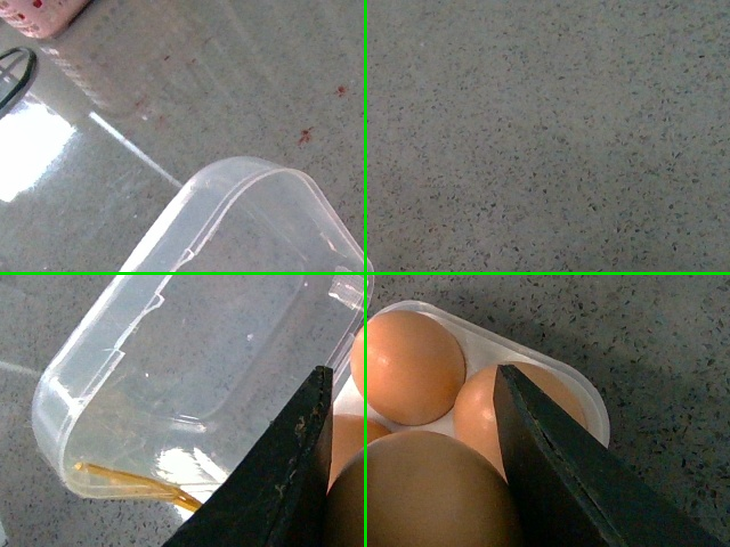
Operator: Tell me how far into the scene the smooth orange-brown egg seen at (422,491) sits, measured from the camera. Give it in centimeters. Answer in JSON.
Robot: {"result_cm": 7.6}
